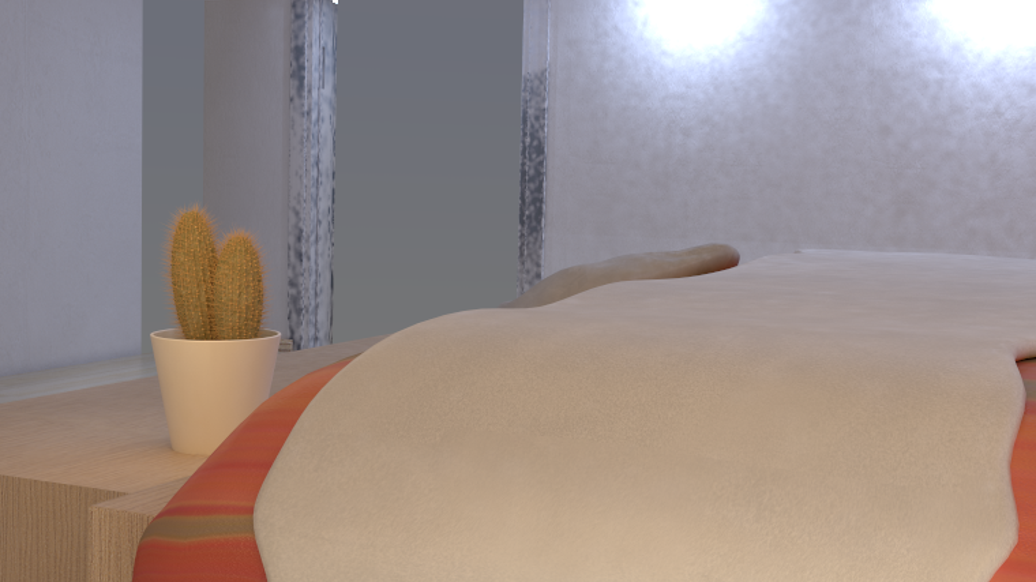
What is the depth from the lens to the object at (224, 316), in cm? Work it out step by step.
Edge pixels: (236, 232), (194, 454)
True size parallel to the image plane ≈ 26.1 cm
Size in the image = √((236 − 194)² + (454 − 232)²) = 226 px
Focal length ≈ 1210 px
Distance = focal length × true size / size in the image = 1210 × 26.1 / 226 = 139.7 cm
